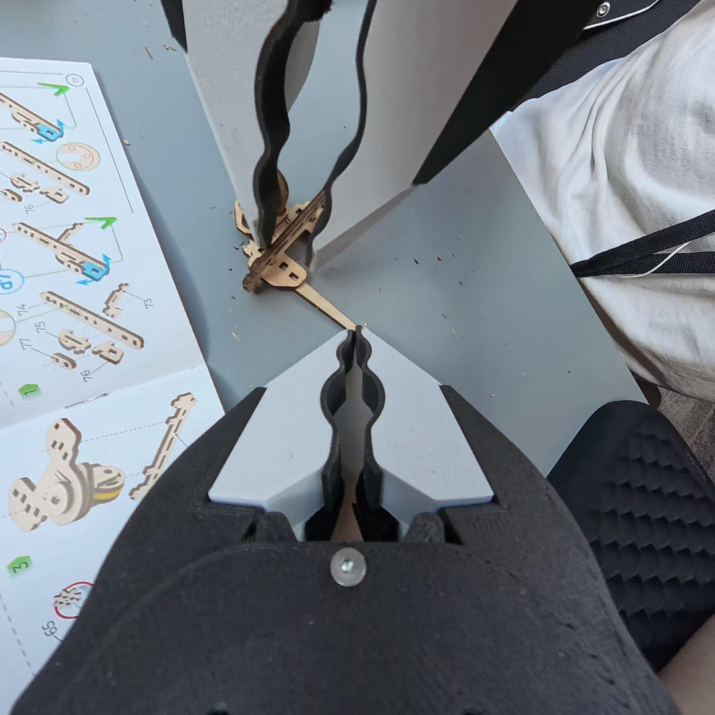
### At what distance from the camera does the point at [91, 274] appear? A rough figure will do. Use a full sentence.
In camera coordinates, the point at [91, 274] has a depth of 12cm.

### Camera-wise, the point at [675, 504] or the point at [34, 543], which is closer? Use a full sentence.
Depth-wise, of the point at [675, 504] and the point at [34, 543], the nearer is the point at [34, 543].

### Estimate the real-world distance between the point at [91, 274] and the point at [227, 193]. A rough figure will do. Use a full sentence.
The distance from the point at [91, 274] to the point at [227, 193] is 7cm.

